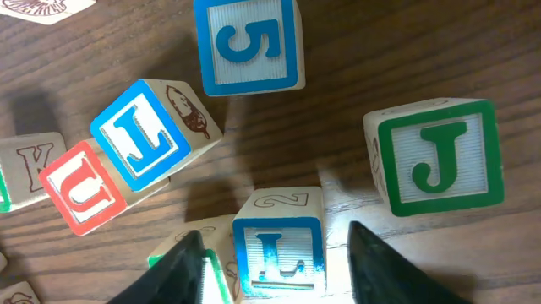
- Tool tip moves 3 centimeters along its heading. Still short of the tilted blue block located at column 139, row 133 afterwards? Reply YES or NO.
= NO
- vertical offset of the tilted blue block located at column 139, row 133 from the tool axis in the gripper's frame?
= 3.7 centimeters up
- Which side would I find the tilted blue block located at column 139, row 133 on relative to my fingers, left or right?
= left
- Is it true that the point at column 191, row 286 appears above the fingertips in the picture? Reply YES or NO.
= NO
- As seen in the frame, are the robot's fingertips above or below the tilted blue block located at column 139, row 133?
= below
